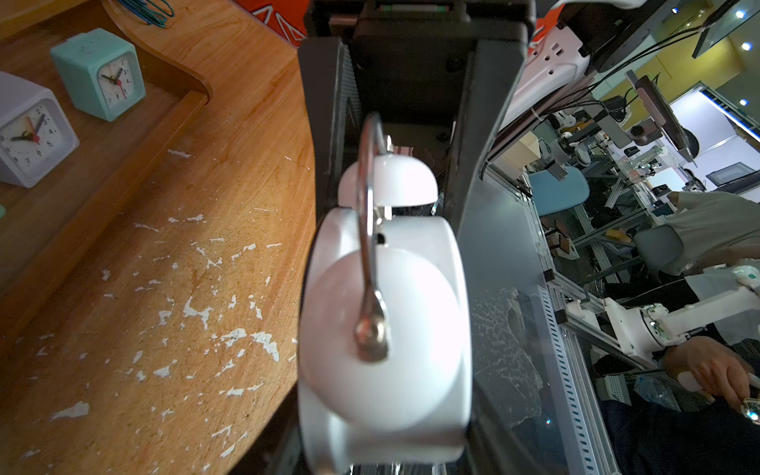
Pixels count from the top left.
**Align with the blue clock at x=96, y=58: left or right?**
left

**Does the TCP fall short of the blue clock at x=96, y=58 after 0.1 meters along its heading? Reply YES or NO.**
YES

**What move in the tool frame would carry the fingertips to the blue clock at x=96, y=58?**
0.270 meters to the left, 0.109 meters up, 0.228 meters forward

